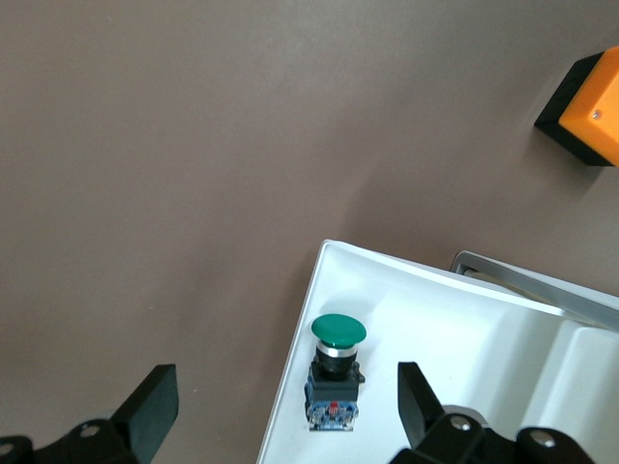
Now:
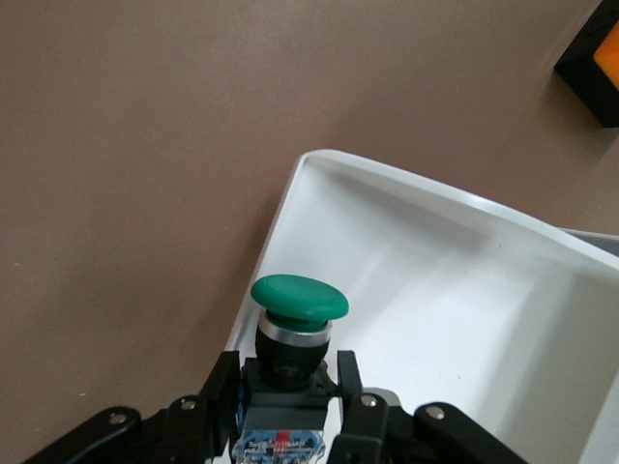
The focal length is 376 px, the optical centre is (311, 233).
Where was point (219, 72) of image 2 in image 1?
[268, 169]
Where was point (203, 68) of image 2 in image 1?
[257, 168]
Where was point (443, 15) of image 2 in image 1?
[433, 101]
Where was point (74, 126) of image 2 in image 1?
[179, 217]
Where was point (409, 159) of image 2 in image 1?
[415, 211]
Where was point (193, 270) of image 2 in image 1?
[261, 304]
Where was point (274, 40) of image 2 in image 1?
[304, 141]
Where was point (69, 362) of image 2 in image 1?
[184, 370]
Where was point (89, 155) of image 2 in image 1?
[188, 234]
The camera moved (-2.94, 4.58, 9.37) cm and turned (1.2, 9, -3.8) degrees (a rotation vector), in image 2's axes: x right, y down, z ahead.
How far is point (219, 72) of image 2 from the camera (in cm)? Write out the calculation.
Same point in image 1: (268, 169)
Lens distortion: small
Corrected for the turn = (268, 169) rotated by (-1.2, -9, 3.8) degrees = (211, 171)
Shift in y = 171 - 72 = 99 px
Pixels from centre = 171 - 233 = -62 px
Depth = (focal length * move down - pixels from centre * move ahead) / shift = (376 * 4.58 - (-62) * 9.37) / 99 = (1722.08 - (-580.94)) / 99 = 2303.02 / 99 = 23.3 cm
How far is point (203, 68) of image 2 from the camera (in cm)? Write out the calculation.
Same point in image 1: (257, 168)
Lens distortion: small
Corrected for the turn = (257, 168) rotated by (-1.2, -9, 3.8) degrees = (200, 168)
Shift in y = 168 - 68 = 100 px
Pixels from centre = 168 - 233 = -65 px
Depth = (focal length * move down - pixels from centre * move ahead) / shift = (376 * 4.58 - (-65) * 9.37) / 100 = (1722.08 - (-609.05)) / 100 = 2331.13 / 100 = 23.3 cm
